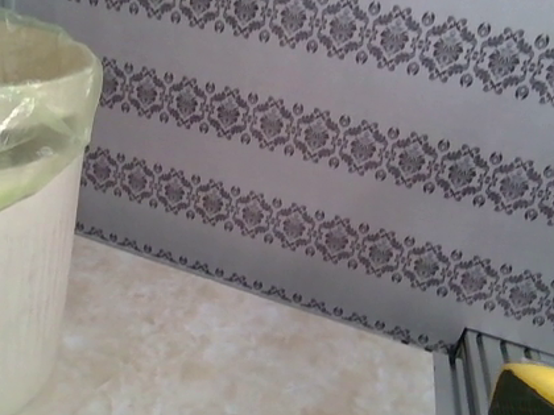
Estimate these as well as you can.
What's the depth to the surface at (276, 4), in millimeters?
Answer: ~613 mm
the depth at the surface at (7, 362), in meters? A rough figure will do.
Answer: ~0.39 m
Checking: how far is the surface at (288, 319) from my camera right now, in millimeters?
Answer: ~647 mm
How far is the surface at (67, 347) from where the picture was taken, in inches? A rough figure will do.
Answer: ~20 in
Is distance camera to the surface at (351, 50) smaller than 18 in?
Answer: no
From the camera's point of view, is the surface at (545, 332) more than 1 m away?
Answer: no
